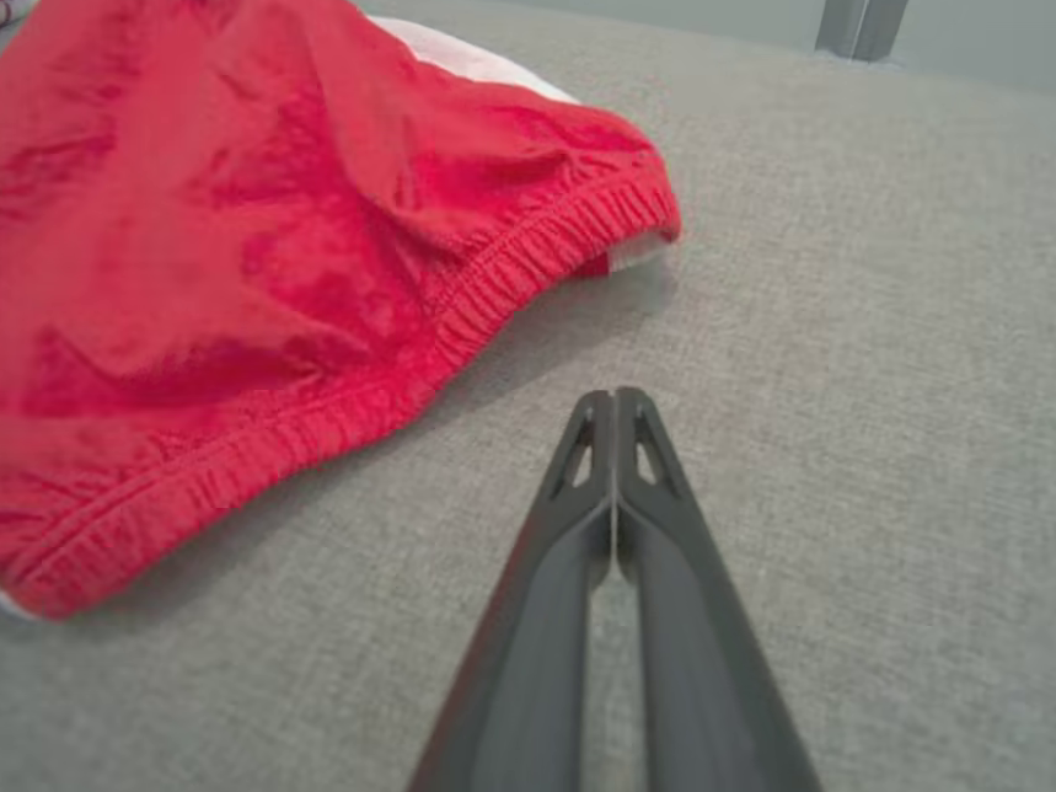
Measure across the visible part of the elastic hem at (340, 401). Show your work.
Real size ≈ 17.3 cm
Edges: (23, 608), (669, 189)
Size in pixels = √((669 − 23)² + (608 − 189)²) = 770 px
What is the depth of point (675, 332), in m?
0.178
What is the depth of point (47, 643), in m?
0.134
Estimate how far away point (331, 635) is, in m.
0.132
